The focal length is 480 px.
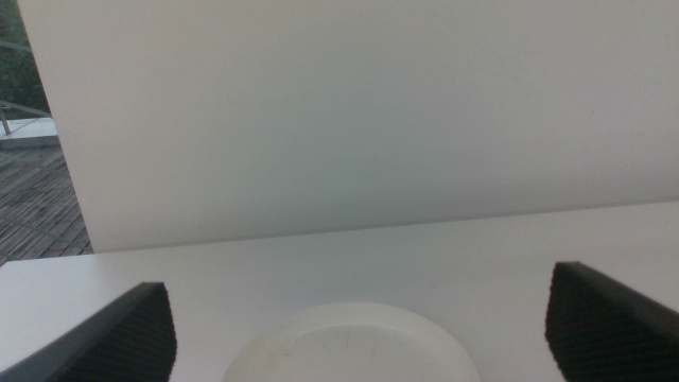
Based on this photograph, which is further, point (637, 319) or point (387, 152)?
point (387, 152)

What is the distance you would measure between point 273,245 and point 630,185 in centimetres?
49.9

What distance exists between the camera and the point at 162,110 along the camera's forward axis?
58.5cm

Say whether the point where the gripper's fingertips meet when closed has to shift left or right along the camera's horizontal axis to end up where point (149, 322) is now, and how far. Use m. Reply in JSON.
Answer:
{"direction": "left", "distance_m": 0.046}

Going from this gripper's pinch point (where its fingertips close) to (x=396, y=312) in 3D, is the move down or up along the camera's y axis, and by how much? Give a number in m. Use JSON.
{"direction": "down", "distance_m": 0.075}

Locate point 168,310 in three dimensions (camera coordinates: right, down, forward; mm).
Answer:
(-42, 30, 120)

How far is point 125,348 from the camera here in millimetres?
98

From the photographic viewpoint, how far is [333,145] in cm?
61.9

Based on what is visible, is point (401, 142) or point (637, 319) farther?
point (401, 142)

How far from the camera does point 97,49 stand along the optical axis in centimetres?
55.1

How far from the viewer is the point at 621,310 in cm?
9.1

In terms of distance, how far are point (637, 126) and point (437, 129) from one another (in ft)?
0.874

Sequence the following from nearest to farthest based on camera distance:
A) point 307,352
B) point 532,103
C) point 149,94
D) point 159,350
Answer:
point 159,350, point 307,352, point 149,94, point 532,103

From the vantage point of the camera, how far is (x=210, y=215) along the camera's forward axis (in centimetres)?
64.7

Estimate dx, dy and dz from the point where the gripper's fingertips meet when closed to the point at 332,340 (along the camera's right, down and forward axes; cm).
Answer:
(-1.0, 9.7, 29.3)

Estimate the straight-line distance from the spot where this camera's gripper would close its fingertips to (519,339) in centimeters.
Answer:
33.7

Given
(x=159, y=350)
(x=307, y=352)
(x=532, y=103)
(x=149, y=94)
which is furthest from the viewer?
(x=532, y=103)

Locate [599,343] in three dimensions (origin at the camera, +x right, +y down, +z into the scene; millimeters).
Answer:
(53, 31, 98)

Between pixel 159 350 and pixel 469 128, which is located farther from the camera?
pixel 469 128

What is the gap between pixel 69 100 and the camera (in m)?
0.572

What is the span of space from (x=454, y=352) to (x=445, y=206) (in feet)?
1.029

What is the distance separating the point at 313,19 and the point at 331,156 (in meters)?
0.169

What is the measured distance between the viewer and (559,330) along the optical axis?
4.51 inches

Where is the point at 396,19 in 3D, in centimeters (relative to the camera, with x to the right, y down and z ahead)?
(6.6, -19.9, 56.0)

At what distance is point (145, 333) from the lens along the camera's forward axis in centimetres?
10.6

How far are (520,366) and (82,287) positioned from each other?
17.72 inches

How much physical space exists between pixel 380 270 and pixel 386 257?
1.12 inches
